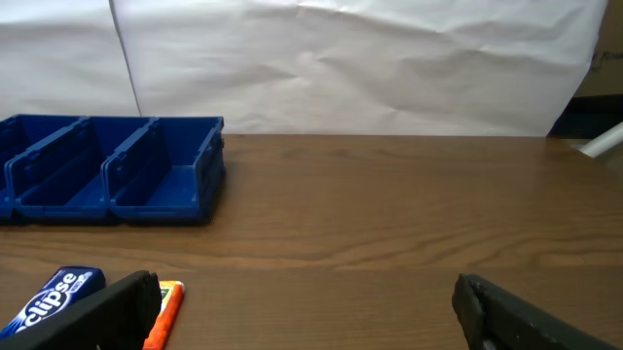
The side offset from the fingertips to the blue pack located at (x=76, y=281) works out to 7.9 inches left.
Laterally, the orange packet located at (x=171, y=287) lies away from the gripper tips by 4.8 inches left.
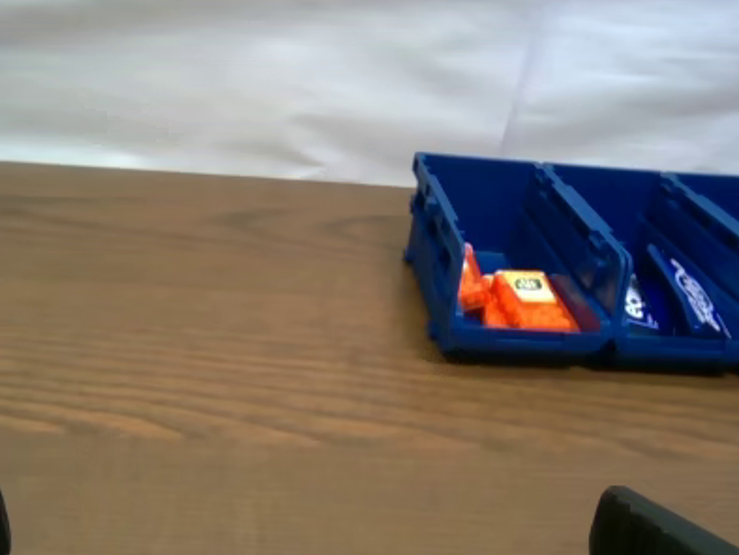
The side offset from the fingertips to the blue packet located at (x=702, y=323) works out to 9.4 inches right.
